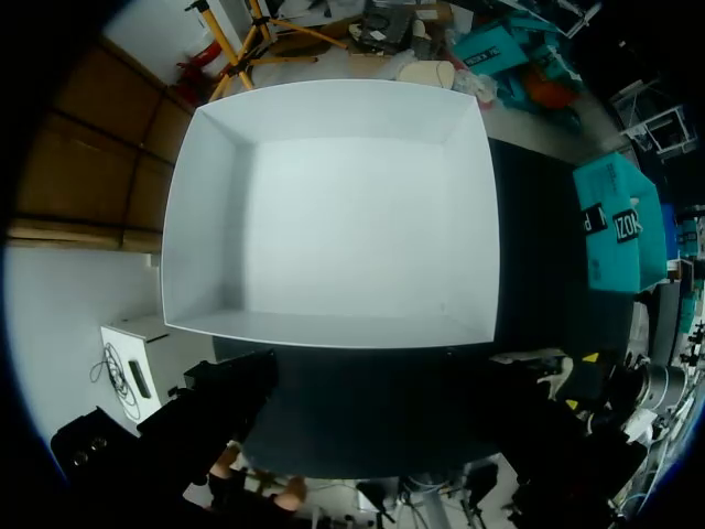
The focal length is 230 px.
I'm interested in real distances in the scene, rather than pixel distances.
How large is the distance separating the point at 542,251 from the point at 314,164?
0.444 metres

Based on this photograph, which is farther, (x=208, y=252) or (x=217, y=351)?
(x=217, y=351)

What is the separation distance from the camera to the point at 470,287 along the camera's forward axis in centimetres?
26.2

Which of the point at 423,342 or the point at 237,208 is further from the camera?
the point at 237,208

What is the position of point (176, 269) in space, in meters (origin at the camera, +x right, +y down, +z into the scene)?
(-0.233, -0.003, 0.230)

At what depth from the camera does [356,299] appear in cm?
34.4

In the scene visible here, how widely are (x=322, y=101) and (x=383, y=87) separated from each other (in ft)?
0.277

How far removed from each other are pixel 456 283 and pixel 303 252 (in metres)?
0.228

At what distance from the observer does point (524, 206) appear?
34.5 cm

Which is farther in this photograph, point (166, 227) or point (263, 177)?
point (263, 177)

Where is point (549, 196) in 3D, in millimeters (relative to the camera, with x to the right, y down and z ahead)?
(394, -155, 345)

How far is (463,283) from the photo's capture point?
28.5cm

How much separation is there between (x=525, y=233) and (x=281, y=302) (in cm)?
44.3

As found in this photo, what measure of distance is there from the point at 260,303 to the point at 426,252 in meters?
0.271

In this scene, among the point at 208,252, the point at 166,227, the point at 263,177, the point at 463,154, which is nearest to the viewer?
the point at 166,227

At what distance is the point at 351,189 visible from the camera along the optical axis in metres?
0.343

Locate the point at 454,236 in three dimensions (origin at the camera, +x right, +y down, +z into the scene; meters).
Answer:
(0.138, -0.051, 0.317)

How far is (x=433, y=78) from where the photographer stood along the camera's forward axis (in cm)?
90.7

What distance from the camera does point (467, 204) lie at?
0.877 ft

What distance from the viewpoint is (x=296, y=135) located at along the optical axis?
329 mm

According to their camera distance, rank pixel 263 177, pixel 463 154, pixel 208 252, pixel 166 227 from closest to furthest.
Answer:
pixel 166 227 < pixel 463 154 < pixel 208 252 < pixel 263 177

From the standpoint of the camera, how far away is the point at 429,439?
0.346m

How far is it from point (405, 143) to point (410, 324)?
0.287 metres
